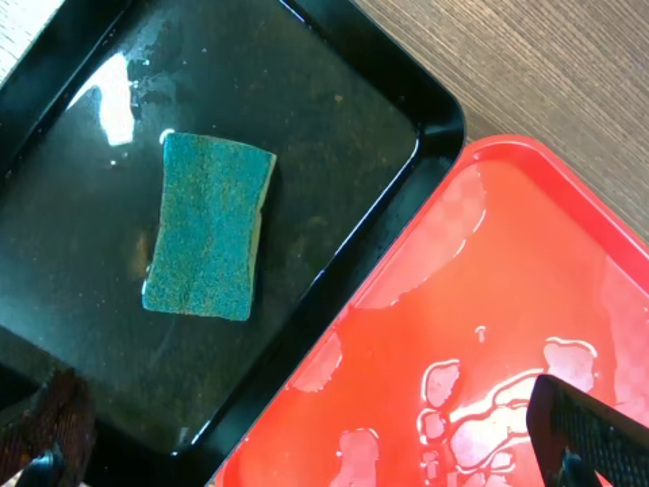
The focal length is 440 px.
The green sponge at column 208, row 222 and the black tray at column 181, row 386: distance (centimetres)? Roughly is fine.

10 centimetres

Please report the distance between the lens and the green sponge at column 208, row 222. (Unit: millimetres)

221 millimetres

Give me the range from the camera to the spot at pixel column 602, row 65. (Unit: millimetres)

287 millimetres

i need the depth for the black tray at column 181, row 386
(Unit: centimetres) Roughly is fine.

26 centimetres

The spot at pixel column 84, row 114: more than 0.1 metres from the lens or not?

Yes

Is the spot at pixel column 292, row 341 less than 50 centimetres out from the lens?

Yes

